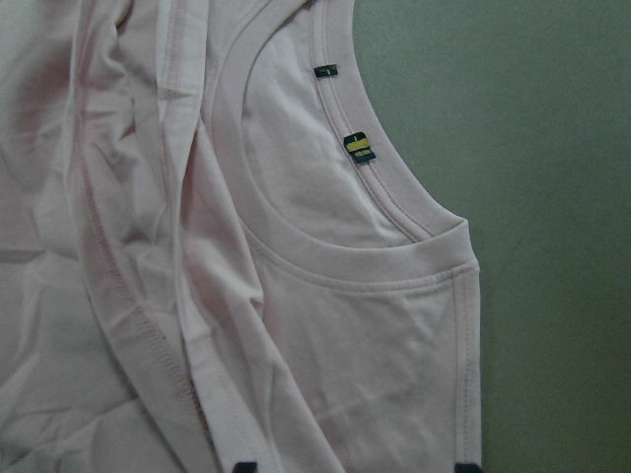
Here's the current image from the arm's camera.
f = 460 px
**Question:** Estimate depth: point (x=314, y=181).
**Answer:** approx. 23 centimetres

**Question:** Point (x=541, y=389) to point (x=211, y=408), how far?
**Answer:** approx. 14 centimetres

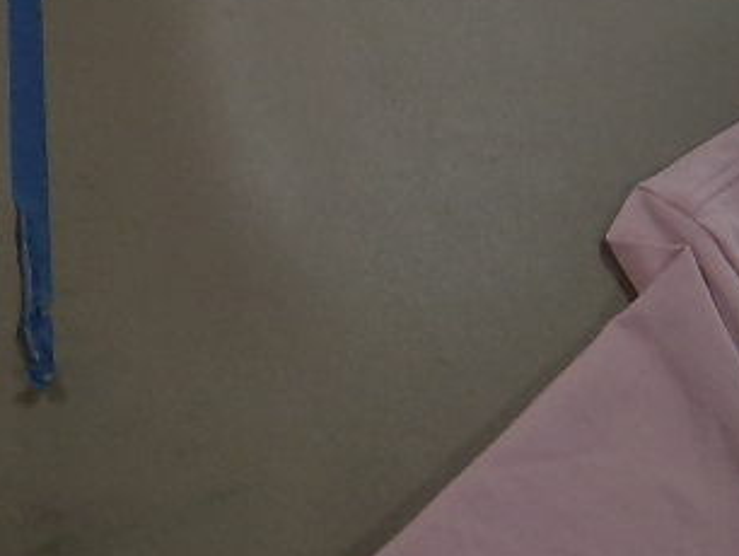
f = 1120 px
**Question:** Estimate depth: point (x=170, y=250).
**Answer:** approx. 30 centimetres

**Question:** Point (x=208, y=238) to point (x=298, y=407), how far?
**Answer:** approx. 5 centimetres

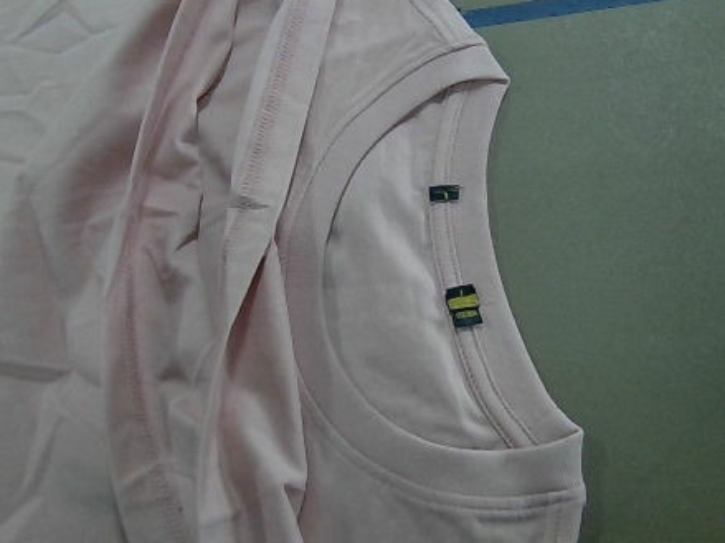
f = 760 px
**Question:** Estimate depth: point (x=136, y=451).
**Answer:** approx. 30 centimetres

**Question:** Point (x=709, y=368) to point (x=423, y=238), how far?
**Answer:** approx. 12 centimetres

